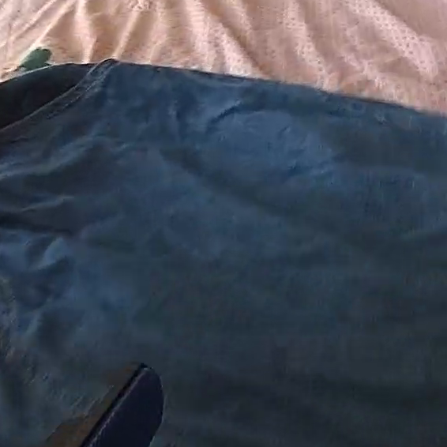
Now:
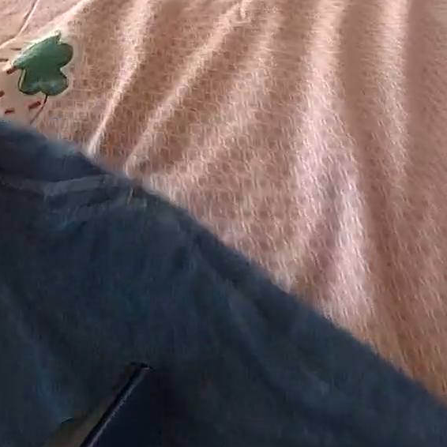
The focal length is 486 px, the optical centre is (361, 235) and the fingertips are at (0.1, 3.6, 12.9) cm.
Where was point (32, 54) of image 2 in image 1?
[26, 59]
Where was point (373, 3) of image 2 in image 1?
out of view
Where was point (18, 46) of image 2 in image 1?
[12, 63]
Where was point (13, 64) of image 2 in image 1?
[16, 67]
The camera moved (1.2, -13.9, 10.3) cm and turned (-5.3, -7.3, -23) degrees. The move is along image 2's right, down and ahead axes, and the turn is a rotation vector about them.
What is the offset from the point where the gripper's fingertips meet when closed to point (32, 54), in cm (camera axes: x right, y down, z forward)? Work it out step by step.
Match in image 1: (26, 59)
Lens distortion: too large to triangulate
Estimated depth ≈ 16.1 cm
Right of the camera ≈ -14.0 cm
Down from the camera ≈ -7.7 cm
Offset = (right, down, depth) - fingertips = (-14.0, -7.7, 16.1) - (0.1, 3.6, 12.9) = (-14.1, -11.3, 3.2) cm
Would the fingertips close on that exact spot? no
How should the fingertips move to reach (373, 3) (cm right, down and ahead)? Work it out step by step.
Match in image 1: out of view, so can't triangulate
Estimated depth ≈ 20.1 cm
Right of the camera ≈ 0.5 cm
Down from the camera ≈ -10.5 cm
Offset = (right, down, depth) - fingertips = (0.5, -10.5, 20.1) - (0.1, 3.6, 12.9) = (0.4, -14.1, 7.2) cm
Would the fingertips close on that exact spot? no
